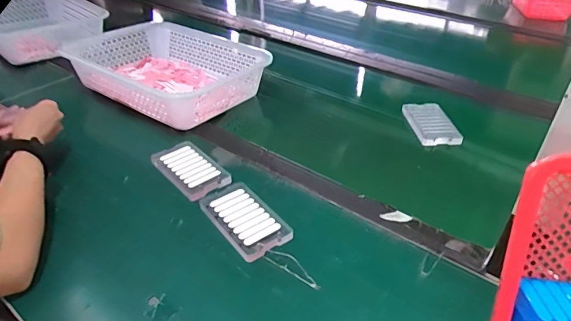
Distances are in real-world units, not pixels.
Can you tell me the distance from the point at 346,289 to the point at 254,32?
0.877 m

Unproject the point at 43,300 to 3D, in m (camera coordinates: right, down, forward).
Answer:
(-0.277, 0.161, 0.479)

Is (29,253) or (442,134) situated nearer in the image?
(29,253)

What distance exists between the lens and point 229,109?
2.600 feet

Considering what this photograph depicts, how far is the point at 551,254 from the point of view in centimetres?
38.3

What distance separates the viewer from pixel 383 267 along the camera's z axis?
0.493 meters

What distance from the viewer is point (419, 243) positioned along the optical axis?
514 mm

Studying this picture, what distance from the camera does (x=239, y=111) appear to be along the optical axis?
2.682 feet

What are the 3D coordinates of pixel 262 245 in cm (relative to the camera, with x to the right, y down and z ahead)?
(-2.8, 10.2, 50.4)

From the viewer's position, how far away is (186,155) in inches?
25.05

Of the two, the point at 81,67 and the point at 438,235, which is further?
the point at 81,67

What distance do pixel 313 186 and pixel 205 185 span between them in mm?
153

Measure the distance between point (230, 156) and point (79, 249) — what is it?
0.837 feet

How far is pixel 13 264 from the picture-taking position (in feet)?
1.484

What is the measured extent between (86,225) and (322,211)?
1.073 feet

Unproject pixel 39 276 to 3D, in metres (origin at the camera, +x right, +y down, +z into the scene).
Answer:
(-0.280, 0.132, 0.475)

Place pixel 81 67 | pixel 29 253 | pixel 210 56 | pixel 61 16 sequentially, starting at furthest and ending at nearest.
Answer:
pixel 61 16, pixel 210 56, pixel 81 67, pixel 29 253

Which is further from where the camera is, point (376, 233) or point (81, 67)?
point (81, 67)

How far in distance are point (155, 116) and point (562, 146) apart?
0.587m

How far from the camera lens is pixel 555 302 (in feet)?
1.171

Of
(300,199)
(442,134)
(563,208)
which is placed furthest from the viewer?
(442,134)

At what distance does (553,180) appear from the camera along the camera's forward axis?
14.39 inches

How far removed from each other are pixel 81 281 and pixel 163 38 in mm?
614
